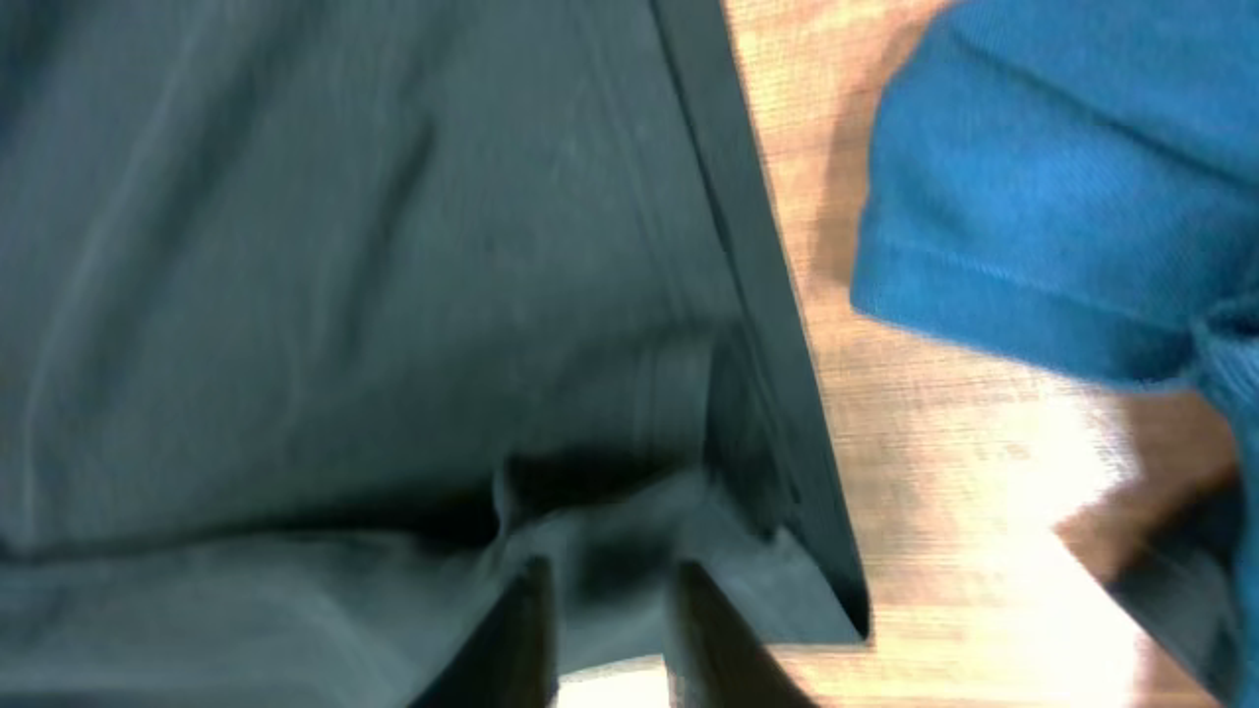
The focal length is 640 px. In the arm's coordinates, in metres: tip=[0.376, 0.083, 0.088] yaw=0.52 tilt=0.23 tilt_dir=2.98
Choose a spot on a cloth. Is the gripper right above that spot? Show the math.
Cloth: pixel (1059, 219)
Spot straight below the gripper: (684, 384)
Offset right in the image ≈ 0.085 m
Offset up in the image ≈ 0.049 m
Image right, in the arm's axes = (cos(yaw), sin(yaw)) = (cos(0.52), sin(0.52)) = (0.868, 0.497)
Image up, in the arm's axes = (-sin(yaw), cos(yaw)) = (-0.497, 0.868)
Move = offset right × image right + offset up × image up = 0.085 × (0.868, 0.497) + 0.049 × (-0.497, 0.868) = (0.049, 0.085) m
Target = tip + move = (0.376, 0.083) + (0.049, 0.085) = (0.425, 0.168) m
Distance to move = √(0.049² + 0.085²) = 0.098 m
Lined up (within 0.02 m)? 0.098 ≥ 0.02, so no
